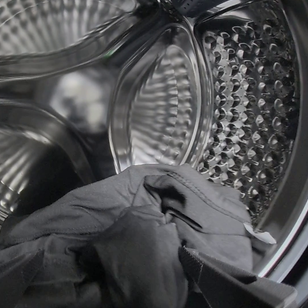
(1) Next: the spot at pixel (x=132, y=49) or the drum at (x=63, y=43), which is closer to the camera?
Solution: drum at (x=63, y=43)
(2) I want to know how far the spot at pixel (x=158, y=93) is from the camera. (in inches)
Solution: 10.6
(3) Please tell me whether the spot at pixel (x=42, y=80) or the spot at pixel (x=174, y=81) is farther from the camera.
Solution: spot at pixel (x=174, y=81)
